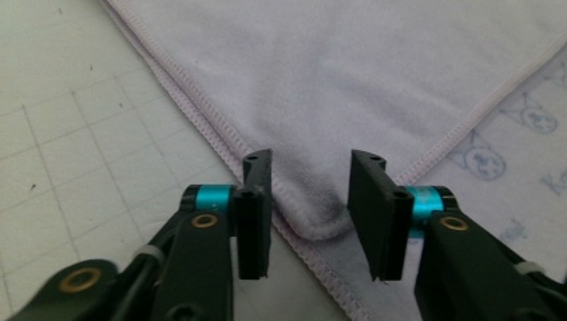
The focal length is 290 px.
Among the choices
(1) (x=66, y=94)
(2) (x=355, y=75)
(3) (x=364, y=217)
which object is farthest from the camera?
(2) (x=355, y=75)

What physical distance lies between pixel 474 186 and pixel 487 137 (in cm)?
3.5

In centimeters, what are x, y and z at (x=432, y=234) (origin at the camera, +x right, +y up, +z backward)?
(3.4, -1.7, -6.7)

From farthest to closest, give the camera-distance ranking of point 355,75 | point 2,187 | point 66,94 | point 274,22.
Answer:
point 274,22 > point 355,75 > point 66,94 > point 2,187

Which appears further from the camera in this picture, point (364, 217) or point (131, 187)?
point (131, 187)

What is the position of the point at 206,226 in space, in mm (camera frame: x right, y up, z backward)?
(-18, -15, -67)

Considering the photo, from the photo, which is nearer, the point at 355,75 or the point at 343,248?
the point at 343,248

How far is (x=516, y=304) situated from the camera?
0.155ft

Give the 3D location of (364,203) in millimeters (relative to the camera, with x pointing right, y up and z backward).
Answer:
(24, -13, -85)

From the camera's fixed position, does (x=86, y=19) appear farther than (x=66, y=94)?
Yes

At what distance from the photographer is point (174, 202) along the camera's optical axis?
11.2 centimetres

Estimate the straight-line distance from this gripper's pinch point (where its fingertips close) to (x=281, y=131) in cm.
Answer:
3.3

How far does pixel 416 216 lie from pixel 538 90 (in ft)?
0.54

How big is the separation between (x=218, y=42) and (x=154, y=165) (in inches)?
3.41

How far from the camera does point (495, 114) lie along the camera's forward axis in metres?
0.16

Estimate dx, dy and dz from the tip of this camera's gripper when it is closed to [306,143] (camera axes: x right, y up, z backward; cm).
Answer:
(0.1, 1.5, -2.0)

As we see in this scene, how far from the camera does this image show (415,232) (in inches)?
2.97

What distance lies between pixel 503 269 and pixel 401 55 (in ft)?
0.51

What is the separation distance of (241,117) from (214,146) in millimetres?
21

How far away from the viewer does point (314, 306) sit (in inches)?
3.82

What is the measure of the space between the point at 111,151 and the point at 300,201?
81mm

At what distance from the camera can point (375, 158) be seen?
0.311 ft

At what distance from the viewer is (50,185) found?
0.11 meters

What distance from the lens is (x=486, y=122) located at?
154 millimetres

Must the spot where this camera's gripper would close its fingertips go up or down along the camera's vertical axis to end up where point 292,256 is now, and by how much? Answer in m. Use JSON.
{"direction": "down", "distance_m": 0.027}

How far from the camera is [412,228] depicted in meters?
0.07

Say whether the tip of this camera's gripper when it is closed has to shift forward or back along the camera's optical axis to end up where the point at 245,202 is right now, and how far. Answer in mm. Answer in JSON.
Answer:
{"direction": "back", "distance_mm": 43}
